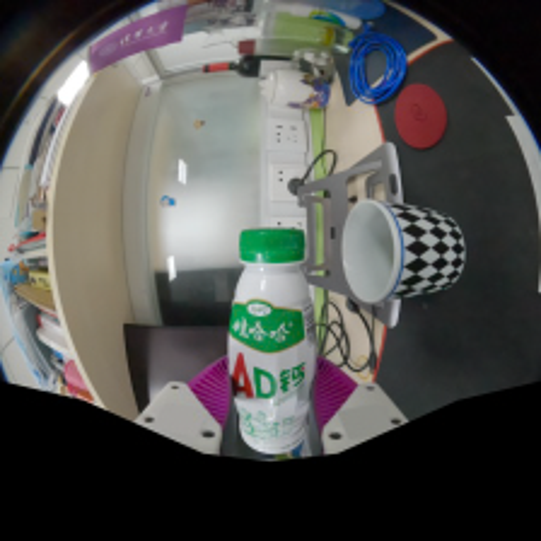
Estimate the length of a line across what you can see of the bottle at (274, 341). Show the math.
True size ≈ 4.4 cm
Edge pixels: (228, 341), (315, 341)
Apparent size = 315 - 228 = 87 px
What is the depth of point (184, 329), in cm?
39.8
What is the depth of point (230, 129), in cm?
40.9
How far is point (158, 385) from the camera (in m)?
0.36
